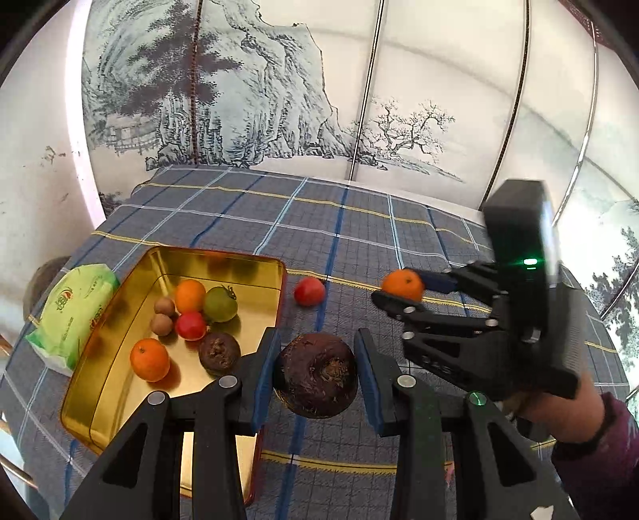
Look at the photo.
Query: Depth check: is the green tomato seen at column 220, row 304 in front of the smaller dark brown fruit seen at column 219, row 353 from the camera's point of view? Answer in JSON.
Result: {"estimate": false}
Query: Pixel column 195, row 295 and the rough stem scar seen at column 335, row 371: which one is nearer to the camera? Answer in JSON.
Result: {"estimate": "rough stem scar seen at column 335, row 371"}
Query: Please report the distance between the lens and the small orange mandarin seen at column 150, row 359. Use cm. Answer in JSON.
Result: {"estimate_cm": 17.0}
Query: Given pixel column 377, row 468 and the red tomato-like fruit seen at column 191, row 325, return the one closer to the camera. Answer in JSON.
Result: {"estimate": "pixel column 377, row 468"}
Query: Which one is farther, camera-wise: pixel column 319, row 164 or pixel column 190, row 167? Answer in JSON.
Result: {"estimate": "pixel column 319, row 164"}
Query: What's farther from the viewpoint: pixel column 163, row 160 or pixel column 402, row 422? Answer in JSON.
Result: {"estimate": "pixel column 163, row 160"}
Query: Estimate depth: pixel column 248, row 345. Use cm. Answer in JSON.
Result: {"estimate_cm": 23.4}
